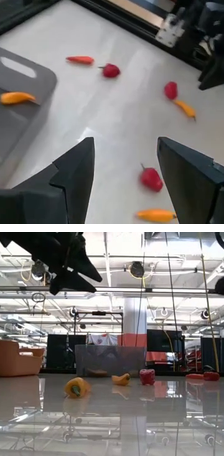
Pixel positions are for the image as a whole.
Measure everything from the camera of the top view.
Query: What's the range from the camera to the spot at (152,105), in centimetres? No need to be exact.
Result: 43
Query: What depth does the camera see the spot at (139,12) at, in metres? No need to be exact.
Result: 0.65
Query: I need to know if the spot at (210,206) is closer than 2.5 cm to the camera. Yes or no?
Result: no
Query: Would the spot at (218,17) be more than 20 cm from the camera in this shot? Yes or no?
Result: yes
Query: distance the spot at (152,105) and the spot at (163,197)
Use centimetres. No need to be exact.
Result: 18
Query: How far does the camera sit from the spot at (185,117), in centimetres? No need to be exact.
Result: 43
